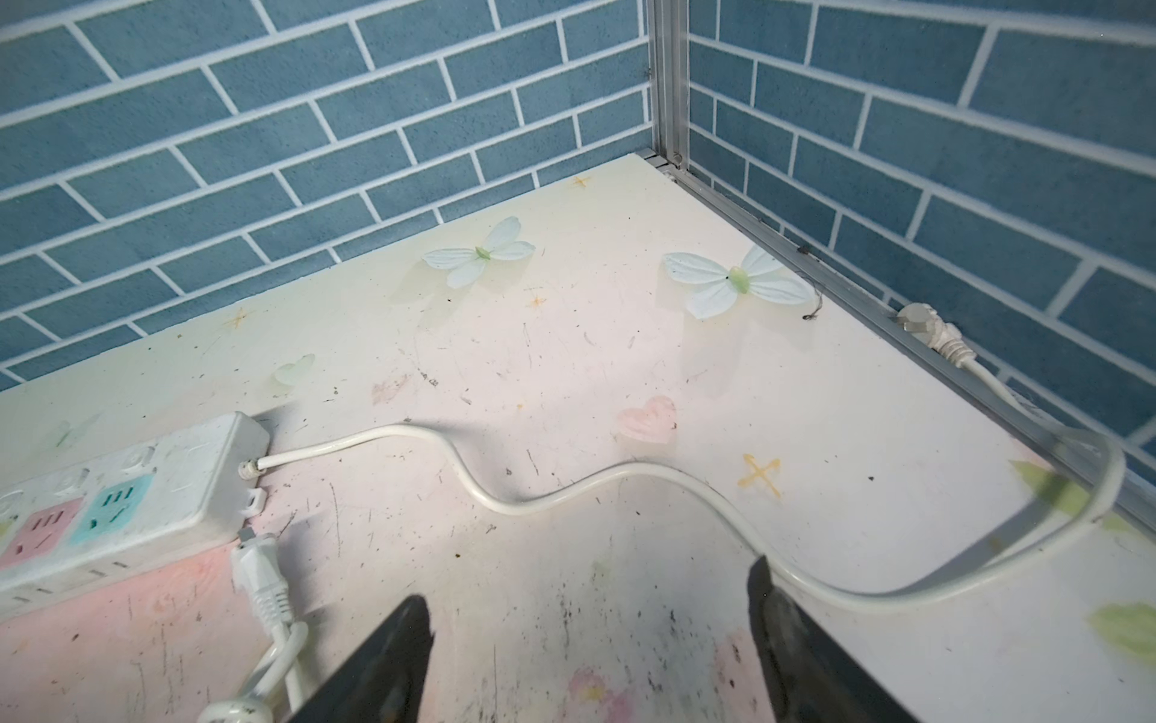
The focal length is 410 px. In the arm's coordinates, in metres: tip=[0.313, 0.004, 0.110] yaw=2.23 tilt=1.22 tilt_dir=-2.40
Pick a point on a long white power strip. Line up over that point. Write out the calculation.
Long white power strip: at (125, 500)
Where the gripper would land: (636, 683)
Gap right in the image ≈ -0.293 m
Gap up in the image ≈ 0.083 m
Image right, in the arm's axes = (cos(yaw), sin(yaw)) = (cos(2.23), sin(2.23)) = (-0.612, 0.790)
Image up, in the arm's axes = (-sin(yaw), cos(yaw)) = (-0.790, -0.612)
Move = gap right × image right + gap up × image up = -0.293 × (-0.612, 0.790) + 0.083 × (-0.790, -0.612) = (0.114, -0.282) m
New position = tip + move = (0.313, 0.004) + (0.114, -0.282) = (0.427, -0.278) m
Length of the move = √(0.114² + (-0.282)²) = 0.304 m
Lined up already (within 0.02 m)? 0.304 ≥ 0.02, so no
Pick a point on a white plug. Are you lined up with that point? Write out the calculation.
White plug: at (932, 329)
Where the gripper would land: (636, 683)
Gap right in the image ≈ 0.219 m
Gap up in the image ≈ 0.192 m
Image right, in the arm's axes = (cos(yaw), sin(yaw)) = (cos(2.23), sin(2.23)) = (-0.612, 0.790)
Image up, in the arm's axes = (-sin(yaw), cos(yaw)) = (-0.790, -0.612)
Move = gap right × image right + gap up × image up = 0.219 × (-0.612, 0.790) + 0.192 × (-0.790, -0.612) = (-0.286, 0.056) m
New position = tip + move = (0.313, 0.004) + (-0.286, 0.056) = (0.027, 0.060) m
Length of the move = √((-0.286)² + 0.056²) = 0.291 m
Lined up (within 0.02 m)? 0.291 ≥ 0.02, so no
